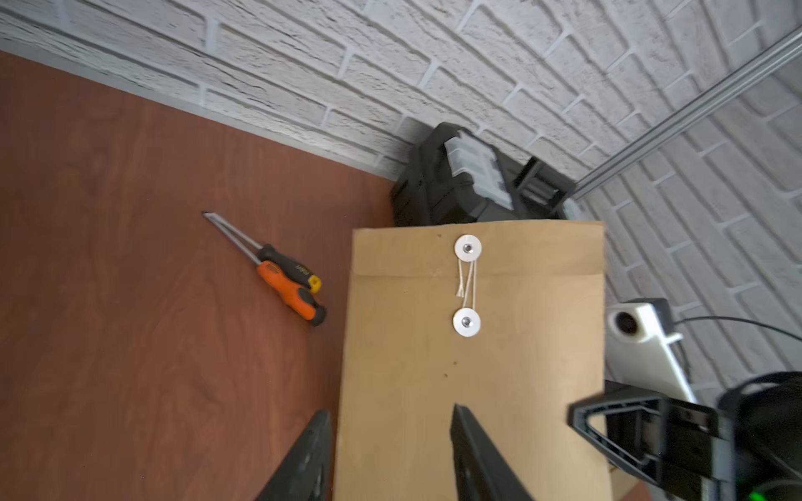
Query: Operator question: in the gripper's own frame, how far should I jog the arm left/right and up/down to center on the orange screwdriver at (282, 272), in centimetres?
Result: The gripper should go 14.5 centimetres to the left and 9.2 centimetres down.
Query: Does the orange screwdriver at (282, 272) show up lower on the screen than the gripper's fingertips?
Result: No.
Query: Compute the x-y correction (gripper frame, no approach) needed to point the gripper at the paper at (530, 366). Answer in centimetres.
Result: To center the paper at (530, 366) on the tool axis, the gripper moves 10.8 centimetres to the right and 8.5 centimetres down.
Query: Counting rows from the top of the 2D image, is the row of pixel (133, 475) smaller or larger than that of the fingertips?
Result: The row number is larger for pixel (133, 475).
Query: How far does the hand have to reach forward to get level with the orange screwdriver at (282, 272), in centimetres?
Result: The orange screwdriver at (282, 272): 25.6 centimetres.
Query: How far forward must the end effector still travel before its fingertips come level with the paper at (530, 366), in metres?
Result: 0.101 metres or so.
